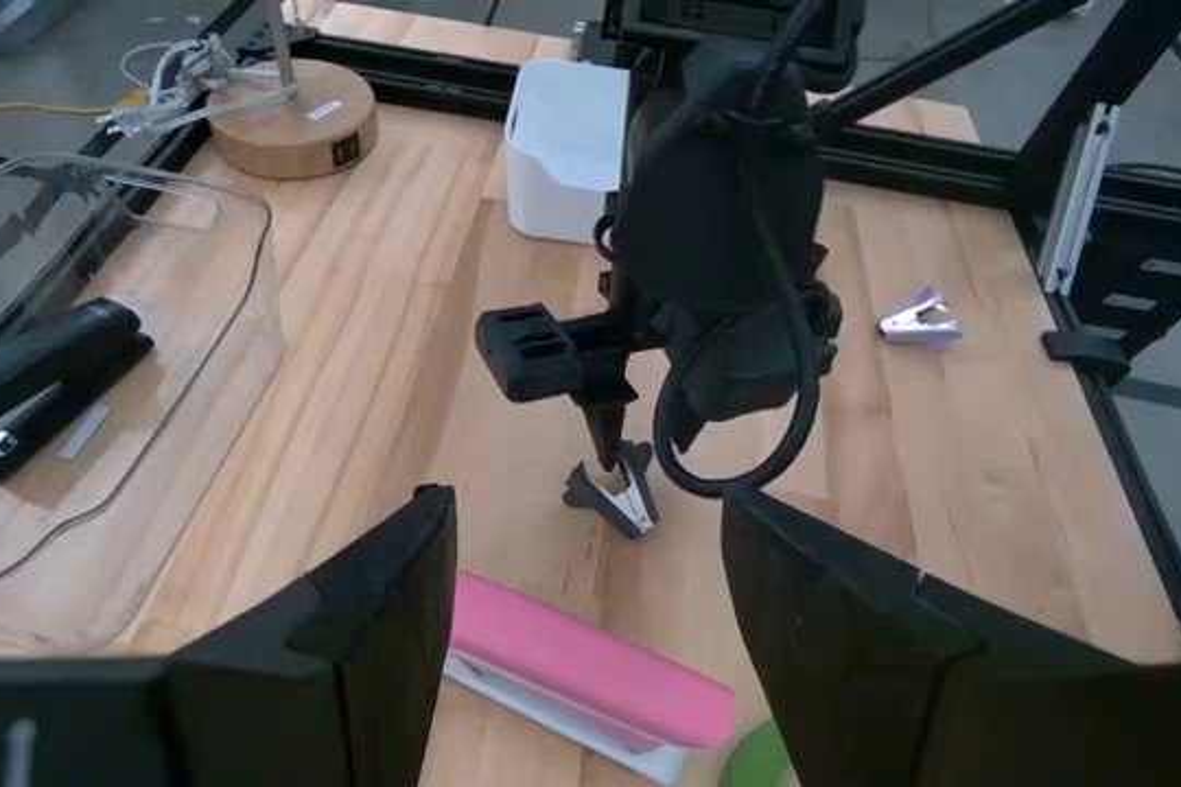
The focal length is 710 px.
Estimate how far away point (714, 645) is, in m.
0.378
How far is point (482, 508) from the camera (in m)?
0.416
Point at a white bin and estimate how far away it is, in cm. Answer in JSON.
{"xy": [565, 119], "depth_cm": 60.3}
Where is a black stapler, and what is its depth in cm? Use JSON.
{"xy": [51, 370], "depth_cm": 40.2}
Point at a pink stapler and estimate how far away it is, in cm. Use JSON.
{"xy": [565, 674], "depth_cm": 29.5}
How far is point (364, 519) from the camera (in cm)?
40.5
